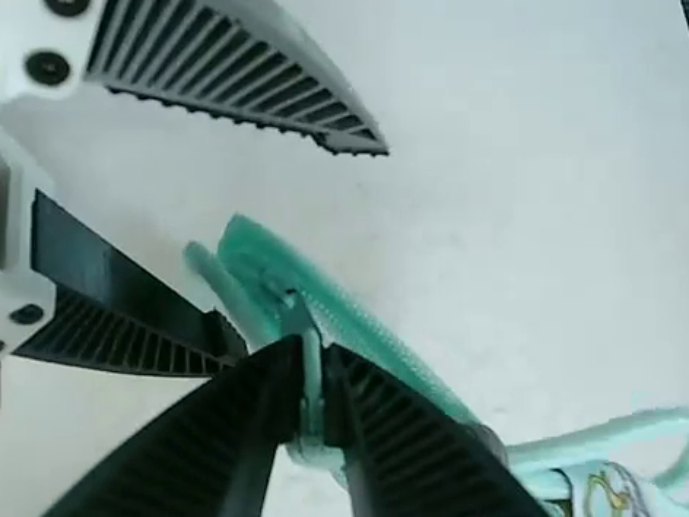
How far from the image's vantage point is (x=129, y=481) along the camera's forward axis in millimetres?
90

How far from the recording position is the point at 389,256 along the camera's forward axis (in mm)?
401

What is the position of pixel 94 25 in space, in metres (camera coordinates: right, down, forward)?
(-0.036, -0.033, 0.094)

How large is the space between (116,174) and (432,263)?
19.3 centimetres

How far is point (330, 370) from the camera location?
129mm

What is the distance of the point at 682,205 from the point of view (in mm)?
502

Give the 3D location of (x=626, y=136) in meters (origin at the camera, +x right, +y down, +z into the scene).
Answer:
(0.214, -0.092, 0.499)

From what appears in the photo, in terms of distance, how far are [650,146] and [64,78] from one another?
0.495 meters

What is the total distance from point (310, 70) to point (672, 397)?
426 millimetres

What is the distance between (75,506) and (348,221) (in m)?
0.318

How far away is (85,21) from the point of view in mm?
93

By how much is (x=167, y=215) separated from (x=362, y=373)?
0.257 metres

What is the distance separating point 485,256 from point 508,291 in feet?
0.089

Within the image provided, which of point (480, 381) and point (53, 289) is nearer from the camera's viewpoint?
point (53, 289)

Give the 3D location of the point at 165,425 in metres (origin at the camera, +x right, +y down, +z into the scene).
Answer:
(-0.028, 0.026, 0.103)

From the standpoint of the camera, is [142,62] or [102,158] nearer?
[142,62]

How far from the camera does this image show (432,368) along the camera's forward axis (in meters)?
0.393

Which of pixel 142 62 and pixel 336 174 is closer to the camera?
pixel 142 62

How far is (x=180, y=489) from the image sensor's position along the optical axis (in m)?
0.090

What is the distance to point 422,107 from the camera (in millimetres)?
437

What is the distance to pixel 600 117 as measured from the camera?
494 mm
